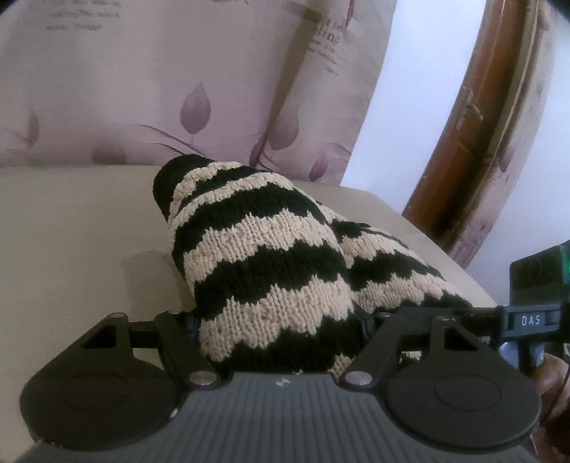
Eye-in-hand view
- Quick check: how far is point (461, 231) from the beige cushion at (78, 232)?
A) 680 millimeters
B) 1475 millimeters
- B
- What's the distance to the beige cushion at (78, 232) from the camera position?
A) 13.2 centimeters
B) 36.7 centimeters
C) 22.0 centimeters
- C
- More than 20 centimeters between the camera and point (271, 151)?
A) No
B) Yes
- B
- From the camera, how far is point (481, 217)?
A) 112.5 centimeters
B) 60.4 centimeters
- A
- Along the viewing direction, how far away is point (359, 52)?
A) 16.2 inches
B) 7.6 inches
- A
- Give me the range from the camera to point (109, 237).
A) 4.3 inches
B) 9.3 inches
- B
